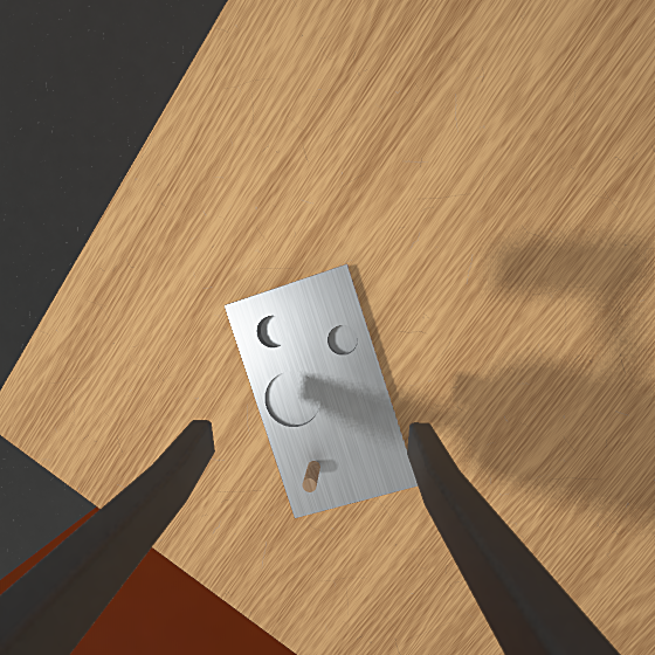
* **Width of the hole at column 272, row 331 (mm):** 20
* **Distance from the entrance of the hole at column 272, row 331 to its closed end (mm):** 9
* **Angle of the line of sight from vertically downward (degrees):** 5
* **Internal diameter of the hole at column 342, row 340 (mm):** 18
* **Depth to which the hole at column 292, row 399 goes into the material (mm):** 4
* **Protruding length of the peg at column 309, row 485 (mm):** 20
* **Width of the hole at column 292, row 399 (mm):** 35
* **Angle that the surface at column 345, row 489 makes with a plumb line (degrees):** 90
